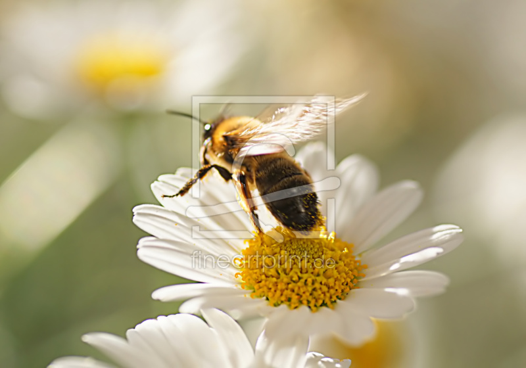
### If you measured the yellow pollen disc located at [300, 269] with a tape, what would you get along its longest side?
1.3 cm.

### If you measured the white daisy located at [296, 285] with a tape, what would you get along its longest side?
3.4 cm.

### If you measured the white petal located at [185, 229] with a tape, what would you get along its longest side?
1.2 cm.

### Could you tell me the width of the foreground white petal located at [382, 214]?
0.4 cm.

